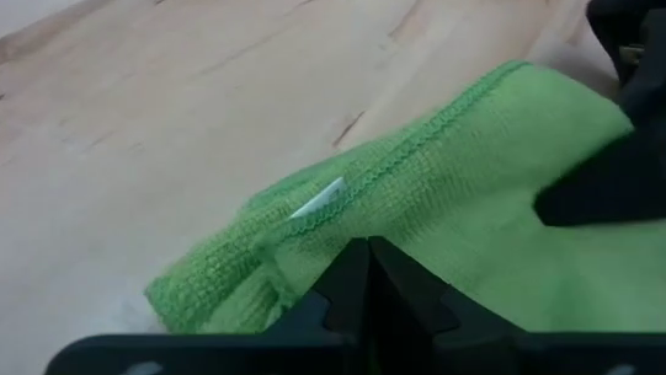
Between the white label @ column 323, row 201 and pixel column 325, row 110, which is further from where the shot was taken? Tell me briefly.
That would be pixel column 325, row 110.
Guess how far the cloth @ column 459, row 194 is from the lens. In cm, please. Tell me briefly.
Around 12.5 cm.
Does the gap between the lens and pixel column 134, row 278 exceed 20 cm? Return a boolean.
False
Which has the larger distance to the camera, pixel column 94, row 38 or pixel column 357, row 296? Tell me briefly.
I'd go with pixel column 94, row 38.
